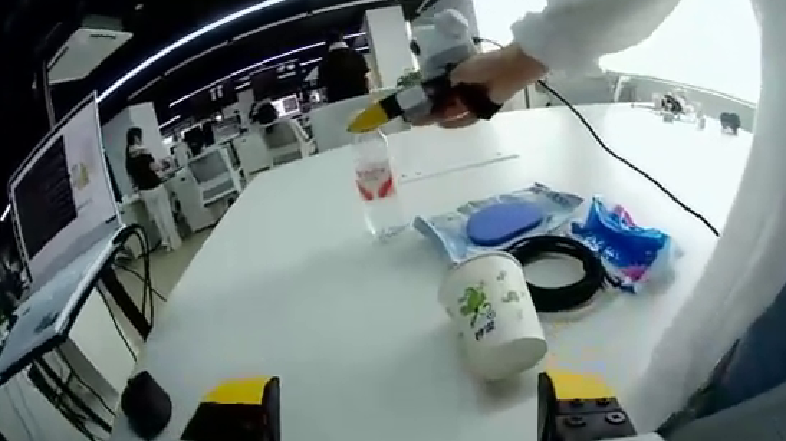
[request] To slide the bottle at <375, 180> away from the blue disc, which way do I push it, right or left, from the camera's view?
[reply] left
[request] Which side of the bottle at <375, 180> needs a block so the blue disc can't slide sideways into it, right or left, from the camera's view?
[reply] right
